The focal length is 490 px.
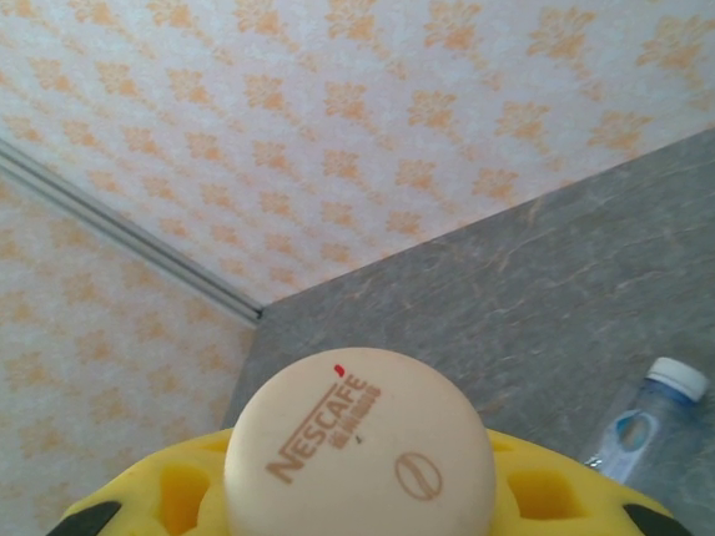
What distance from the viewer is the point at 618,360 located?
1.279ft

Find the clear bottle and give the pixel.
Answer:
(646, 425)

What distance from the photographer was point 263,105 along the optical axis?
22.17 inches

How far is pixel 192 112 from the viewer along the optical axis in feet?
1.965

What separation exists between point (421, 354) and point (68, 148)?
1.923 ft

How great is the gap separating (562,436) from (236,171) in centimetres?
50.9

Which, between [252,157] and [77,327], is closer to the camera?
[252,157]

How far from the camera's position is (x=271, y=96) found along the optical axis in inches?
21.67

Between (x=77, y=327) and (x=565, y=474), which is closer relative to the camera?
(x=565, y=474)

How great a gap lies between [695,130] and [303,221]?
1.595 ft

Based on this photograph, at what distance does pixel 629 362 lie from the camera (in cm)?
38.3

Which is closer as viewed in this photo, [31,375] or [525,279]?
[525,279]

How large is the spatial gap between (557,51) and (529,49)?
0.080 ft

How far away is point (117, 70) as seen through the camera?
1.878 feet

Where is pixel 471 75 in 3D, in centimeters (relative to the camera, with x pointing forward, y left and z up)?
(47.1, -11.1, 18.8)

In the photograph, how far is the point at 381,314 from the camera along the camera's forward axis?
0.653 m

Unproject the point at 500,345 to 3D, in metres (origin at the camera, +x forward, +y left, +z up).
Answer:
(0.483, -0.143, -0.078)

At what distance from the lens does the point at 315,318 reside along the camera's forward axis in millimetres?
772
